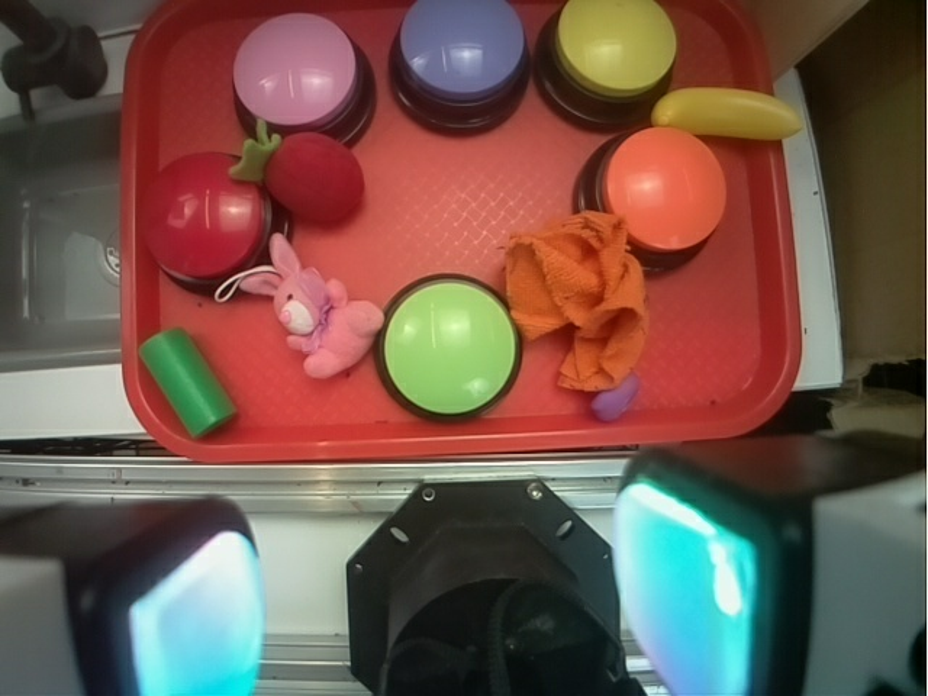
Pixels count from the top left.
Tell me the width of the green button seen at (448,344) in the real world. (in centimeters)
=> Around 8.1 centimeters across.
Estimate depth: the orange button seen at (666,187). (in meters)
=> About 0.259 meters from the camera.
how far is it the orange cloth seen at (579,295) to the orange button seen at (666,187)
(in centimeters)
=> Best guess: 8.2 centimeters.
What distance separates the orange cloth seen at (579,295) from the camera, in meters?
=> Its depth is about 0.247 meters.
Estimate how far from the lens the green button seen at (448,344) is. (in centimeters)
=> Depth: 25.8 centimeters.
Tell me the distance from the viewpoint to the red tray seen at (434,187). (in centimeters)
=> It's roughly 29.1 centimeters from the lens.
